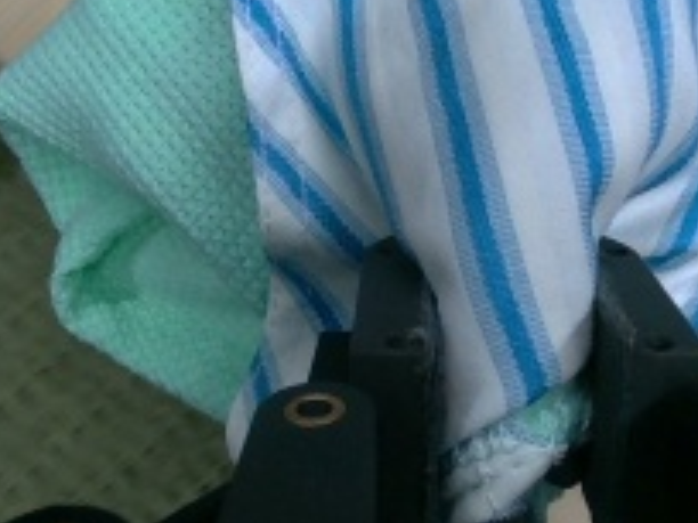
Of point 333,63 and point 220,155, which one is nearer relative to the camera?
point 333,63

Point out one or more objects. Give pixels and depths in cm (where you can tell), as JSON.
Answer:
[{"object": "mint green cloth", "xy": [152, 210]}, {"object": "blue-striped white cloth", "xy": [528, 107], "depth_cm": 8.3}]

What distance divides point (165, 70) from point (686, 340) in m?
0.086

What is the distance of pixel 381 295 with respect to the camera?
87mm

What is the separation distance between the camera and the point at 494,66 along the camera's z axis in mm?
84

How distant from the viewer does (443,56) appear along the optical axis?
0.086 m

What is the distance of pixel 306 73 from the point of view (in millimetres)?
98

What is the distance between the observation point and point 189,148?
4.63 inches

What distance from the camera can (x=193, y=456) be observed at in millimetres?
273

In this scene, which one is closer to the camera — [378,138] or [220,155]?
[378,138]

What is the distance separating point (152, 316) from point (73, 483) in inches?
5.98

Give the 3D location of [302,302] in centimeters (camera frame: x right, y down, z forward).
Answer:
(-0.6, 0.6, 11.2)

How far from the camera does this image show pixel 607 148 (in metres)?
0.083

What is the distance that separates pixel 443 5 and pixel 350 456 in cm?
5.3

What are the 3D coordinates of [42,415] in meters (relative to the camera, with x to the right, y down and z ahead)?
(-0.111, 0.056, 0.285)

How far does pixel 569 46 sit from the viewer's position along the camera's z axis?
8.3 centimetres

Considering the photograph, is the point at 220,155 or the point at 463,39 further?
the point at 220,155

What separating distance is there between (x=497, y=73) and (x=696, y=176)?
0.033 m
